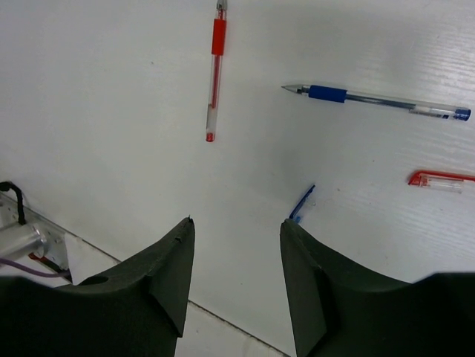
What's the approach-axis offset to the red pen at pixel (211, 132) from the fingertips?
Roughly 15.6 centimeters ahead of the tips.

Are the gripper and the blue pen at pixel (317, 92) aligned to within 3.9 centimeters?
No

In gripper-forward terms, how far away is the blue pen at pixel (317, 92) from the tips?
The blue pen at pixel (317, 92): 13.0 centimeters.

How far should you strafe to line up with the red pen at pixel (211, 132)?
Around 2.8 centimeters left.

